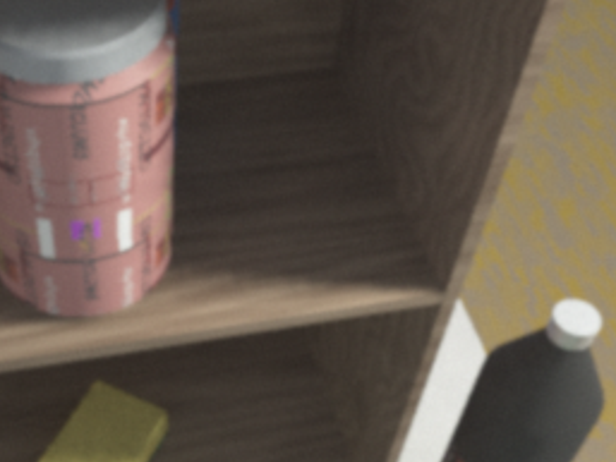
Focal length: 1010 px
In camera coordinates, the jar at (70, 120) has a depth of 15.1 in.
The camera is separated from the bottle at (511, 446) by 29.0 in.
From the viewpoint of this photo, the sponge at (99, 456) is 25.0 in away.
The estimated depth of pixel (212, 398) from the camera is 28.1 in.
The camera sees pixel (571, 104) at a depth of 107.6 in.
Along the optical axis, pixel (593, 302) is offset behind pixel (463, 211) by 69.9 in.
The distance from the camera to pixel (547, 20) is 15.8 in.
